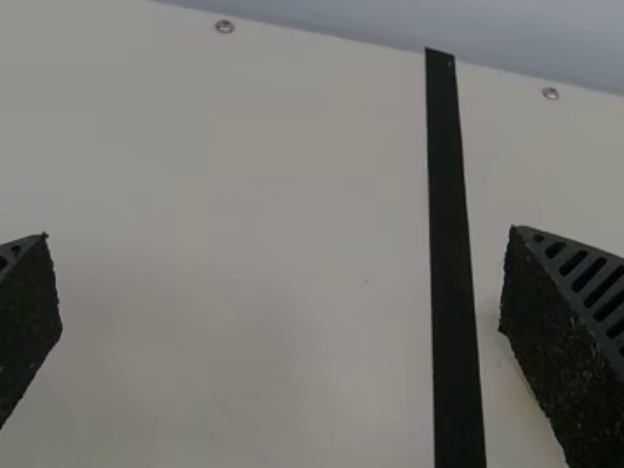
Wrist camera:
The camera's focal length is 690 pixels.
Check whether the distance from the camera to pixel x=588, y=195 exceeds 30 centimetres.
yes

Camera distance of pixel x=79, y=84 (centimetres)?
44.7 centimetres

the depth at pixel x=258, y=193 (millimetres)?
409 millimetres

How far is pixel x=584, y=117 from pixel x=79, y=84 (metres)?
0.371 metres

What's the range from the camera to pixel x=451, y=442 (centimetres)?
32.4 centimetres

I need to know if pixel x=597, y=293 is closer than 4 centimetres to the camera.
no

